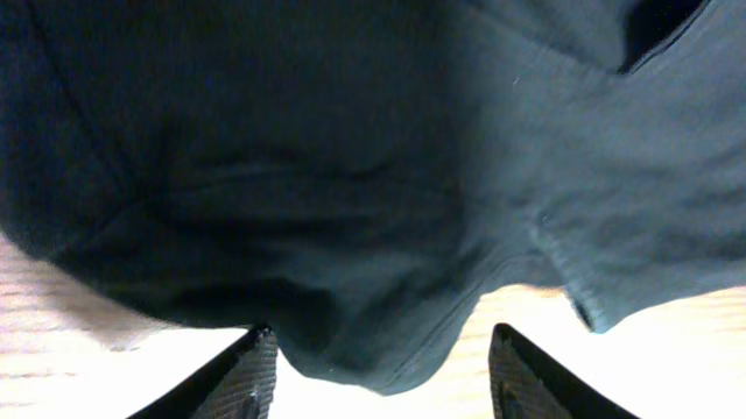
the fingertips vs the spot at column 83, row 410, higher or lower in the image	Higher.
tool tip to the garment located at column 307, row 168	48 mm.
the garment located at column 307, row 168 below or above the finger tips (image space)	Above.
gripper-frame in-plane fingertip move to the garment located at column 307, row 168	17 mm left, 38 mm up.
